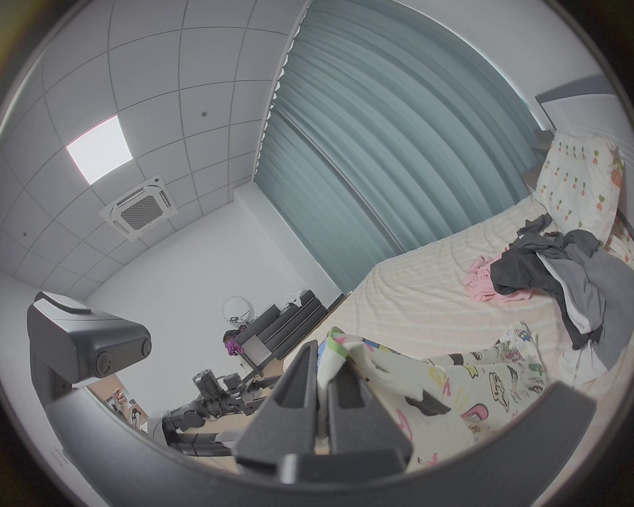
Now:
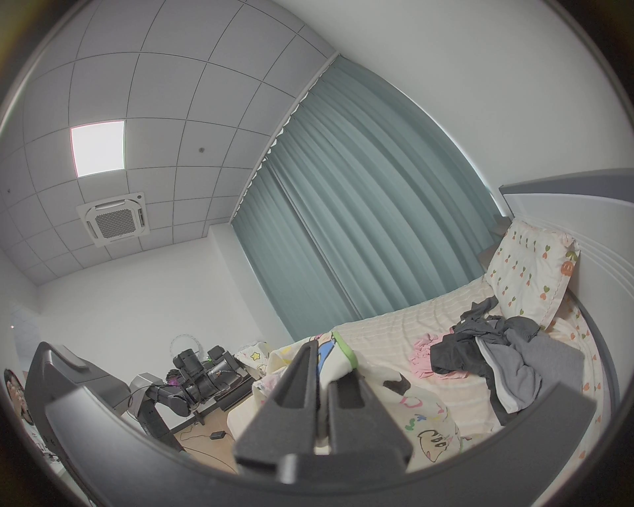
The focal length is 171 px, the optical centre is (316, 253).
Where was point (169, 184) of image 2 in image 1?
[182, 158]
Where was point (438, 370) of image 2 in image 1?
[501, 290]
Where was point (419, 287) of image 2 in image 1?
[464, 213]
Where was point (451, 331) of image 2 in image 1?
[508, 249]
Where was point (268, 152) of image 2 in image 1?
[274, 97]
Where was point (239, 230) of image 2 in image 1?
[264, 186]
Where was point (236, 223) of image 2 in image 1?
[259, 179]
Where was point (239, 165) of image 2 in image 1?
[247, 119]
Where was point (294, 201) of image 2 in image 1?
[314, 139]
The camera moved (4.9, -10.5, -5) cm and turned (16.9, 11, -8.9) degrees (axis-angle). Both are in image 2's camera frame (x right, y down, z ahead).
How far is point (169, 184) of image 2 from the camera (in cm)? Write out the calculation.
Match in image 1: (182, 158)
Lens distortion: too large to triangulate
Estimated depth ≈ 166.8 cm
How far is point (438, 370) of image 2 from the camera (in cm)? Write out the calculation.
Match in image 1: (501, 290)
Lens distortion: too large to triangulate
Estimated depth ≈ 46.7 cm
